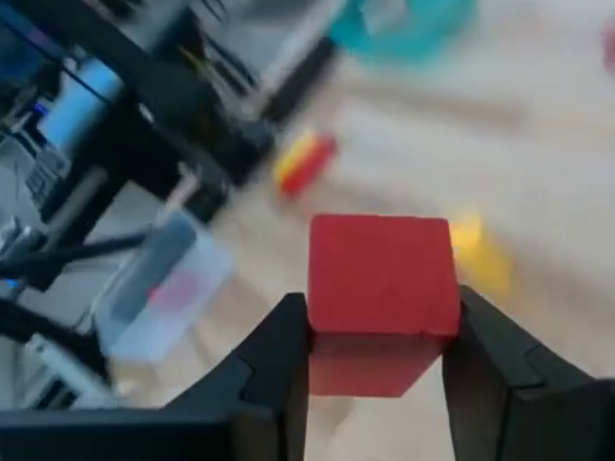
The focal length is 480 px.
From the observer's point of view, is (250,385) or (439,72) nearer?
(250,385)

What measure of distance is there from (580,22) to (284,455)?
1.710ft

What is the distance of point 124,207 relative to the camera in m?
1.071

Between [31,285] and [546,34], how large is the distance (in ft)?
2.288

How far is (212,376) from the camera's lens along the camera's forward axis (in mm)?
67

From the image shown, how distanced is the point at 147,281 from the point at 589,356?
563mm

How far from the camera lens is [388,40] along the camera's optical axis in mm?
566

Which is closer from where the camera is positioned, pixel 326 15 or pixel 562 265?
pixel 562 265

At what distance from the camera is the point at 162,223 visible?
2.212 ft

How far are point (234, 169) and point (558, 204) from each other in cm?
46.0

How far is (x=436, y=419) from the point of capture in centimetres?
8.0

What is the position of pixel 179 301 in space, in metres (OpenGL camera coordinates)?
(-0.158, -0.088, -0.594)

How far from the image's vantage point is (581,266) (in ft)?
1.086

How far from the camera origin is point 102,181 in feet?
3.312

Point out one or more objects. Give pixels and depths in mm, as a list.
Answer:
- red block (380,276): 93 mm

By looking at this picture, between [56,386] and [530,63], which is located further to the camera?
[56,386]

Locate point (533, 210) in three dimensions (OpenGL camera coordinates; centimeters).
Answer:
(18.1, 1.6, -37.9)

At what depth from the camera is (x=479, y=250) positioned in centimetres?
32.6
